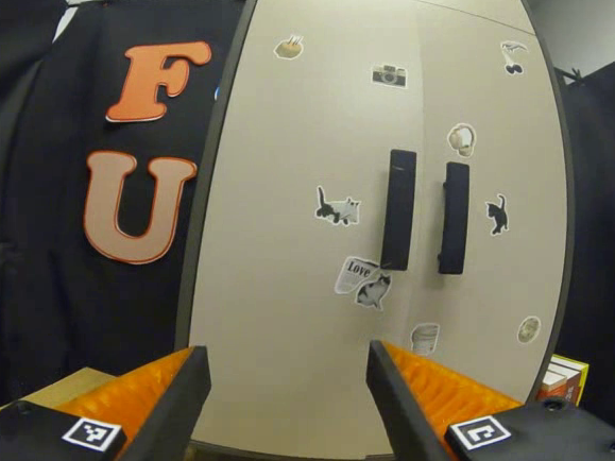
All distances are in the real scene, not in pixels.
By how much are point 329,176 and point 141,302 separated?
0.743 metres

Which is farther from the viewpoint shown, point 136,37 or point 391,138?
point 136,37

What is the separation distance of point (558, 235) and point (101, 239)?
40.88 inches

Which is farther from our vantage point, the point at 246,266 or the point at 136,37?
the point at 136,37

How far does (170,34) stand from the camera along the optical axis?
907mm

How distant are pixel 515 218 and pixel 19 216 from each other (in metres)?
1.167

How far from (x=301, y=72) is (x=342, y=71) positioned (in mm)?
56

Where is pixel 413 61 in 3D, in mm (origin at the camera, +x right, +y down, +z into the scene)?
(155, -267, 408)

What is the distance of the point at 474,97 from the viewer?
0.403m

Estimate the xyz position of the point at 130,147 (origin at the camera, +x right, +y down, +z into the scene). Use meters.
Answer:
(-0.510, -0.263, 0.854)

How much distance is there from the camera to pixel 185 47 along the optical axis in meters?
0.903

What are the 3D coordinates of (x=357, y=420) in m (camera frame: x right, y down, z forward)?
(0.067, 0.281, 0.376)

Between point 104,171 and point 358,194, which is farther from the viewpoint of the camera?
point 104,171

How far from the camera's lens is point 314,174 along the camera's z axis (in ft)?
1.295

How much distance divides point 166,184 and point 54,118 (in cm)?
47.9

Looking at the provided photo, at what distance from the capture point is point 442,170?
393mm

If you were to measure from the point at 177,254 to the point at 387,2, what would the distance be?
0.812 m

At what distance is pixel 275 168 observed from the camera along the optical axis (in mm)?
396

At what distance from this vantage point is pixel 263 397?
1.229 feet

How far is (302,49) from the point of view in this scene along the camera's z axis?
41.4 centimetres

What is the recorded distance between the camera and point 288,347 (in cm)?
38.0
